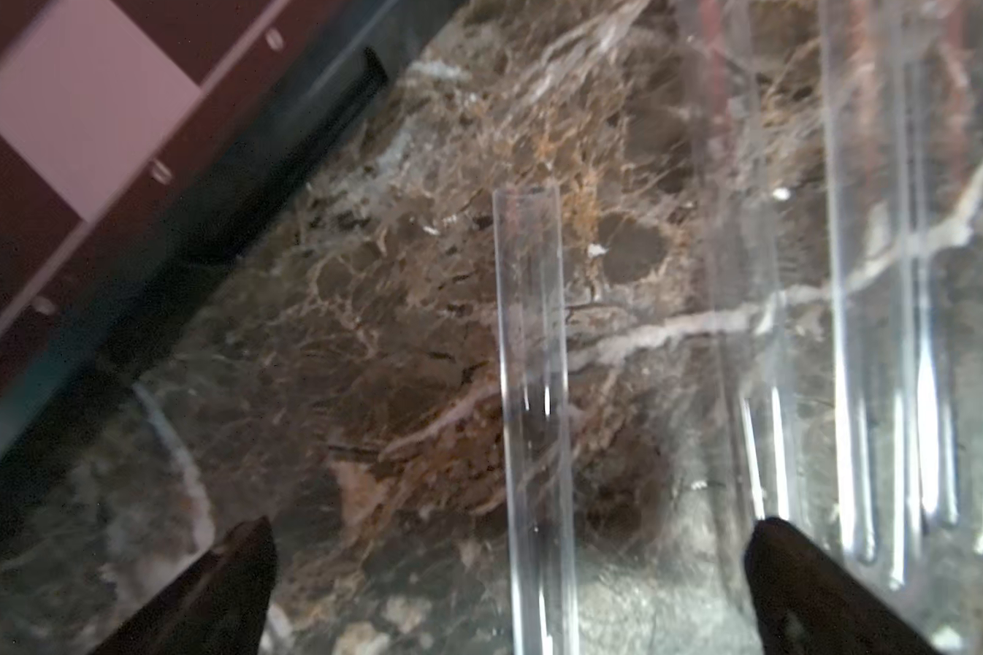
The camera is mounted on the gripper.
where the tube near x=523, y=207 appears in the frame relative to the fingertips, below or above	above
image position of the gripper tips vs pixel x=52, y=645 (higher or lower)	higher
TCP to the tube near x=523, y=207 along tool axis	5.0 cm
